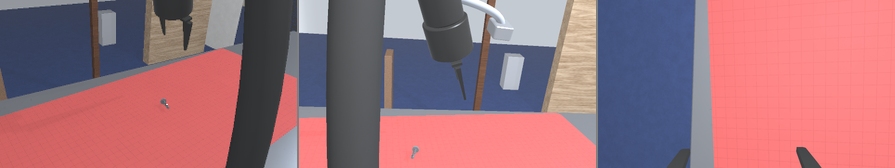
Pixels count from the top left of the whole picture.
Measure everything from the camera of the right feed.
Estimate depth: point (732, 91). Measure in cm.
Approximately 20.3 centimetres.

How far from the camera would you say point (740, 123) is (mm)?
It's 205 millimetres away.

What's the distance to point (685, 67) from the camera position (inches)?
It's 47.4 inches away.

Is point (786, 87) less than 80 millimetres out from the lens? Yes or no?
No

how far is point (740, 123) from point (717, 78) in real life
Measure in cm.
About 5.6 centimetres, straight-line.

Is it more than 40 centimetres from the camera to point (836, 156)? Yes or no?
No

